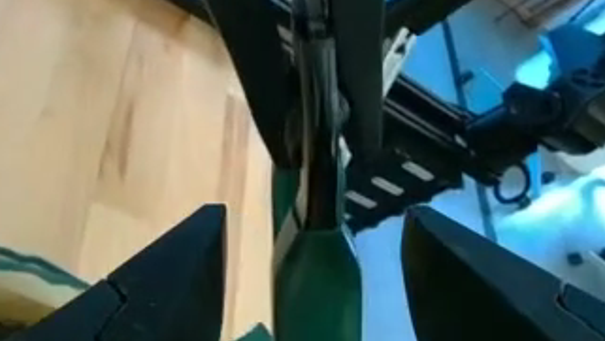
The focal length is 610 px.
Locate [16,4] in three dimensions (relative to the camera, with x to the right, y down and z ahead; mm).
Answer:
(-200, -116, 404)

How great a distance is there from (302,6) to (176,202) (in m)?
0.34

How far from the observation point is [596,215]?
3284 mm

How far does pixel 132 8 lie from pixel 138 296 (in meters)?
0.45

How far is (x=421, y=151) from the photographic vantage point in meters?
0.69

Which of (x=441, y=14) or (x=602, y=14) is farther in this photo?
(x=602, y=14)

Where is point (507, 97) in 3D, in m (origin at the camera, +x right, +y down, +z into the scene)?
(0.231, -0.084, 0.704)

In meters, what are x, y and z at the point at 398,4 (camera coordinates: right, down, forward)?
(0.083, -0.145, 0.530)

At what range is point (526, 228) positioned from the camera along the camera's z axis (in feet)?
8.87

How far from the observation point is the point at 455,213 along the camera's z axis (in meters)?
2.36

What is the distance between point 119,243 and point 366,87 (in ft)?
1.02

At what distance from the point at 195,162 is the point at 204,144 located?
0.84 inches

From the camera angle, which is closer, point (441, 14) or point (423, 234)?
point (423, 234)

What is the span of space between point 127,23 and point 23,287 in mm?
309

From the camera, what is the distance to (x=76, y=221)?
1.224ft

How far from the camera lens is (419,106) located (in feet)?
2.27

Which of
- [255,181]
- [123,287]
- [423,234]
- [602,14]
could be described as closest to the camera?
[123,287]

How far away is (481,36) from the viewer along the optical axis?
3218mm

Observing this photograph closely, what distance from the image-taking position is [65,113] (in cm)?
39.7

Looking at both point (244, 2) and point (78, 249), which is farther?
point (78, 249)

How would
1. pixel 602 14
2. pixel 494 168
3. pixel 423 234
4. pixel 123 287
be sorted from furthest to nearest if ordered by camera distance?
pixel 602 14, pixel 494 168, pixel 423 234, pixel 123 287

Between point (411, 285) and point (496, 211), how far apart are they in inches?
102.58

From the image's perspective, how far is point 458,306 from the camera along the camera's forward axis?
0.09m
